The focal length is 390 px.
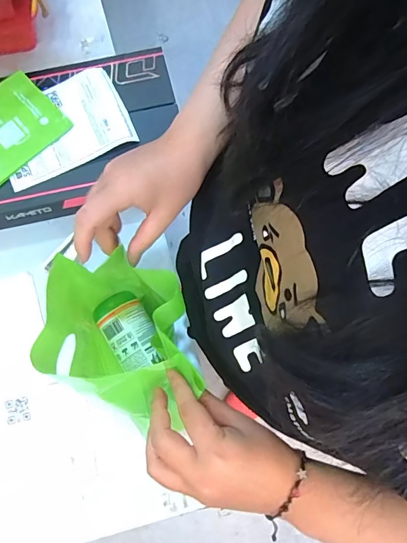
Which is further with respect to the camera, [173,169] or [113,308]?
[113,308]

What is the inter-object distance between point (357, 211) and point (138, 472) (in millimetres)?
464

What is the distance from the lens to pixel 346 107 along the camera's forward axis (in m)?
0.187

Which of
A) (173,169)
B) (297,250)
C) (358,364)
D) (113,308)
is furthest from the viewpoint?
(113,308)

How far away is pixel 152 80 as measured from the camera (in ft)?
2.079

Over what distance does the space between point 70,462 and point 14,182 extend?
0.412 m

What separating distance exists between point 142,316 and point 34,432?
22.5 cm

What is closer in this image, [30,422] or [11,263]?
[30,422]

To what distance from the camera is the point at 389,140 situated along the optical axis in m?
0.180

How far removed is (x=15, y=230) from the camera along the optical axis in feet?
2.016

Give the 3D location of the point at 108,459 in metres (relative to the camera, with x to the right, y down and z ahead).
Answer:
(-0.130, 0.253, 0.522)

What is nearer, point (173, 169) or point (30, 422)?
point (173, 169)

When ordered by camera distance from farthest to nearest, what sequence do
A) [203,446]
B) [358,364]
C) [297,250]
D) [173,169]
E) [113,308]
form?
1. [113,308]
2. [173,169]
3. [203,446]
4. [297,250]
5. [358,364]

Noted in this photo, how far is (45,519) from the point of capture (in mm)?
505

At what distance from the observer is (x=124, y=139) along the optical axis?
589 mm

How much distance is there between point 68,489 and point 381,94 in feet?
1.844

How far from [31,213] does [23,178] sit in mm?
53

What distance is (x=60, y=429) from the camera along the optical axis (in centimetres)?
53.3

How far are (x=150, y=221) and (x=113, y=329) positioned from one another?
0.724 ft

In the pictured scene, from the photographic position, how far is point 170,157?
33.7cm

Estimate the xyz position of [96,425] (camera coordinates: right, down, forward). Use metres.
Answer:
(-0.150, 0.213, 0.534)

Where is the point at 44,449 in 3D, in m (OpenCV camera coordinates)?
(-0.221, 0.246, 0.528)

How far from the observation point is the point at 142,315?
0.533 meters
